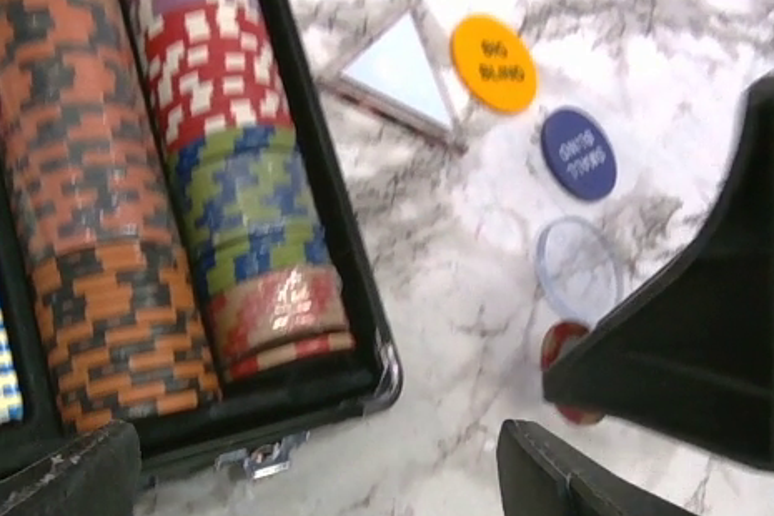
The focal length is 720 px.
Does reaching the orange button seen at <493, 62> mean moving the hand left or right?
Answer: The answer is right.
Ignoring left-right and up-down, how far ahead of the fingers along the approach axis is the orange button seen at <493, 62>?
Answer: 229 mm forward.
